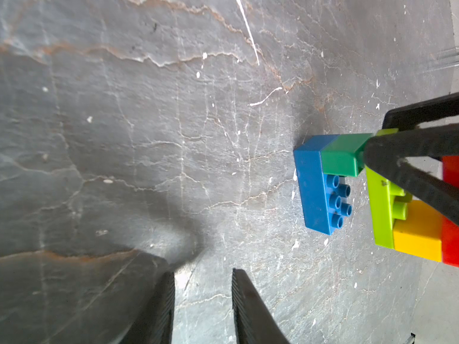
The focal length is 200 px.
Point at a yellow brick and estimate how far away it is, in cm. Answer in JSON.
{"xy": [416, 231], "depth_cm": 11.5}
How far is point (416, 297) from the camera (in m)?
0.490
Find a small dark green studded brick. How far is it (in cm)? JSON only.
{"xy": [342, 153], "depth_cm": 12.1}
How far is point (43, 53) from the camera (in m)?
0.064
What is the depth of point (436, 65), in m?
0.414
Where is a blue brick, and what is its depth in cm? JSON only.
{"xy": [319, 191], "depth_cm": 14.2}
